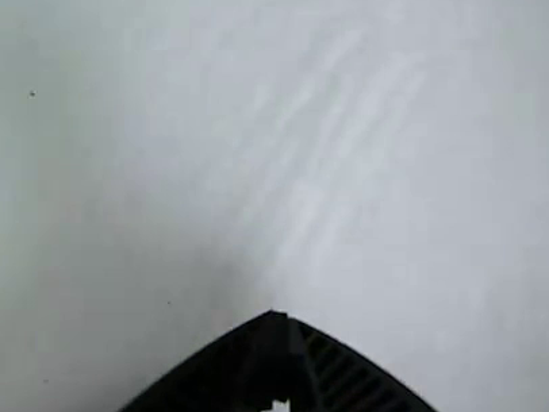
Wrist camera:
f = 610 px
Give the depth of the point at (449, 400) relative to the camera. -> 15.4 cm
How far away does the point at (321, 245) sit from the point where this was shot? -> 17.1 cm
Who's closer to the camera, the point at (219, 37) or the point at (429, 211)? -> The point at (429, 211)
